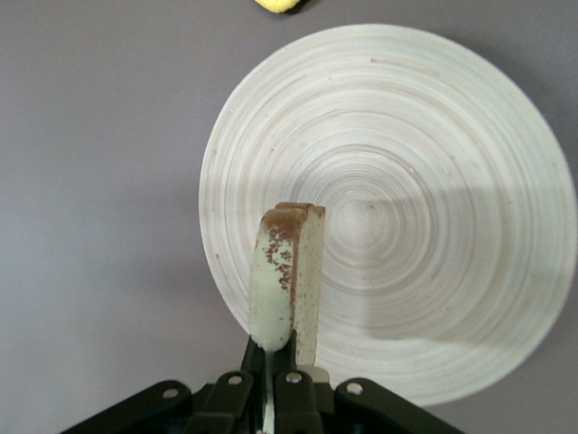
how far apart the spot at (x=176, y=352) and the spot at (x=457, y=128)
Use cm. Round it.
=> 44 cm.
closer to camera: the spot at (x=134, y=374) or the spot at (x=248, y=122)?
=> The spot at (x=248, y=122).
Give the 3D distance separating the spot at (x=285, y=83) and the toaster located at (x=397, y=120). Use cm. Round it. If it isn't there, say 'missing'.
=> missing
